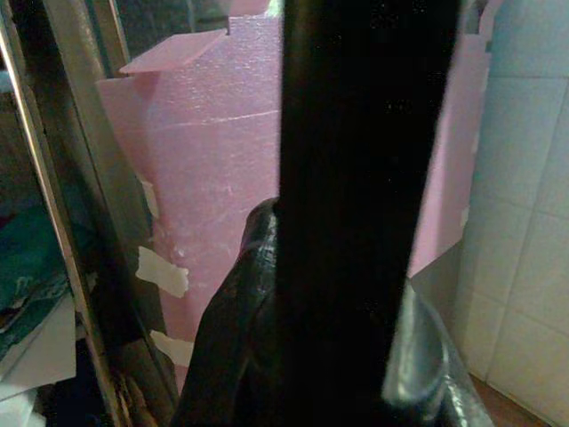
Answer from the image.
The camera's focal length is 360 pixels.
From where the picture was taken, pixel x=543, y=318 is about 69.5 cm away.
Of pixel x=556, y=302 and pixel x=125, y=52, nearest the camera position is pixel x=125, y=52.
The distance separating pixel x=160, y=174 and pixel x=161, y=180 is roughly 0.5 cm.
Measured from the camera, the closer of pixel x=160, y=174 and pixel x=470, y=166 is pixel x=160, y=174.
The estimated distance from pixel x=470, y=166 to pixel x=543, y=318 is 35.0 cm.
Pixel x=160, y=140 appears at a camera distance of 26.9 cm.
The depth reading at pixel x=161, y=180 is 28.2 cm.
